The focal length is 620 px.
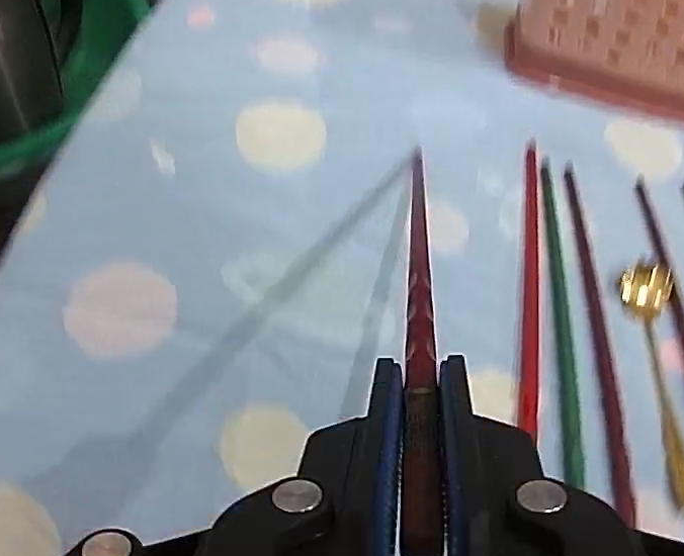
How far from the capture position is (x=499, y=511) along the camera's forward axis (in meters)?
0.081

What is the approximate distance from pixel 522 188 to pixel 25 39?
475 millimetres

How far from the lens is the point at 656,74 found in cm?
31.2

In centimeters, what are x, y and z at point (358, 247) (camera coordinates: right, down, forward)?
(0.7, -1.3, 27.0)

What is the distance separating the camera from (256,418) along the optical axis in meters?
0.227

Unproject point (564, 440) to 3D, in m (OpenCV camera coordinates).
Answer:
(0.086, 0.066, 0.229)

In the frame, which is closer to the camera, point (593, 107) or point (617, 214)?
point (617, 214)

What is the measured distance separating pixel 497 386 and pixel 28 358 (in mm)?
189

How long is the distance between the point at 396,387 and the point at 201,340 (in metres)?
0.143

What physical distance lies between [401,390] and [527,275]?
0.171 m

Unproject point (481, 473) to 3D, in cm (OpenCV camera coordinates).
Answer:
(2.0, 3.0, 8.8)

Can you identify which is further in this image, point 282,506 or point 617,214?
point 617,214

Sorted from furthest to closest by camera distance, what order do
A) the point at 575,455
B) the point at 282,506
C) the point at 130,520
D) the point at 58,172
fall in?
the point at 58,172, the point at 575,455, the point at 130,520, the point at 282,506

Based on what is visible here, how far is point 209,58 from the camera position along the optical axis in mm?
327

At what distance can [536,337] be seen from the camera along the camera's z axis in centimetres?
25.0

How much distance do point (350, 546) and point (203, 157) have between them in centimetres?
23.9

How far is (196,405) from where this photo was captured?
0.227m

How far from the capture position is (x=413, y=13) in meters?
0.365

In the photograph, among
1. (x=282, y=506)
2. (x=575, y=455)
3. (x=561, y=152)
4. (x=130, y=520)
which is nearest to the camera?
(x=282, y=506)

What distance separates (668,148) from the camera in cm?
32.0

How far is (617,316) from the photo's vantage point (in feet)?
0.855

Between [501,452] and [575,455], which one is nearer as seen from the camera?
[501,452]

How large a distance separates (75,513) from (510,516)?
0.179m
